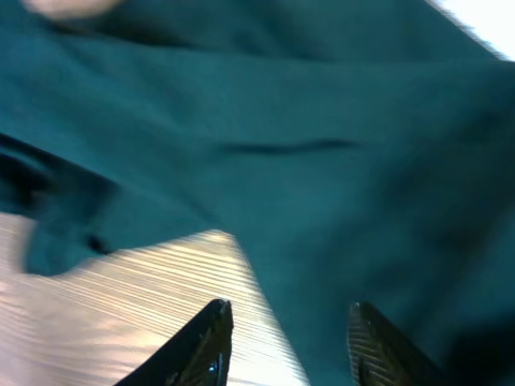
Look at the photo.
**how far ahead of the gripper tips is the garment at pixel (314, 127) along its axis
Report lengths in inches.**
5.4 in

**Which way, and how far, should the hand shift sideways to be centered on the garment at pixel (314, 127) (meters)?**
0.015 m right

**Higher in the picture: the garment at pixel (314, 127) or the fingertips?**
the garment at pixel (314, 127)

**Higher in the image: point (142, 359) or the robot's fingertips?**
the robot's fingertips

